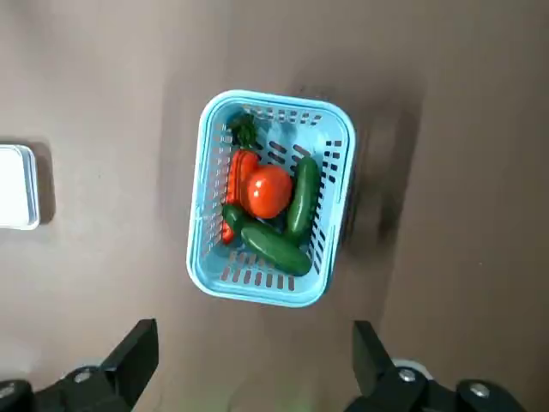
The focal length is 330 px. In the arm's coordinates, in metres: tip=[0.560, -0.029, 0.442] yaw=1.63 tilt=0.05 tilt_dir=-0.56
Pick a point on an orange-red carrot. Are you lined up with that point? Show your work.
Orange-red carrot: pixel (237, 181)
Where the gripper would land: (278, 204)
Gap right in the image ≈ -0.067 m
Gap up in the image ≈ 0.034 m
Image right, in the arm's axes = (cos(yaw), sin(yaw)) = (cos(1.63), sin(1.63)) = (-0.059, 0.998)
Image up, in the arm's axes = (-sin(yaw), cos(yaw)) = (-0.998, -0.059)
Move = gap right × image right + gap up × image up = -0.067 × (-0.059, 0.998) + 0.034 × (-0.998, -0.059) = (-0.030, -0.069) m
Target = tip + move = (0.560, -0.029) + (-0.030, -0.069) = (0.530, -0.098) m
Distance to move = √((-0.030)² + (-0.069)²) = 0.075 m
Lined up (within 0.02 m)? 0.075 ≥ 0.02, so no
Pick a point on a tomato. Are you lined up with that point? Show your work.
Tomato: pixel (268, 190)
Where the gripper would land: (278, 204)
Gap right in the image ≈ -0.014 m
Gap up in the image ≈ 0.022 m
Image right, in the arm's axes = (cos(yaw), sin(yaw)) = (cos(1.63), sin(1.63)) = (-0.059, 0.998)
Image up, in the arm's axes = (-sin(yaw), cos(yaw)) = (-0.998, -0.059)
Move = gap right × image right + gap up × image up = -0.014 × (-0.059, 0.998) + 0.022 × (-0.998, -0.059) = (-0.021, -0.015) m
Target = tip + move = (0.560, -0.029) + (-0.021, -0.015) = (0.539, -0.044) m
Distance to move = √((-0.021)² + (-0.015)²) = 0.026 m
Lined up (within 0.02 m)? 0.026 ≥ 0.02, so no
